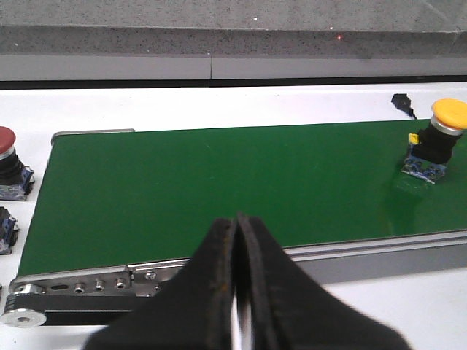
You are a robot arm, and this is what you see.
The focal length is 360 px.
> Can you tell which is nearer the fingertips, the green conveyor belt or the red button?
the green conveyor belt
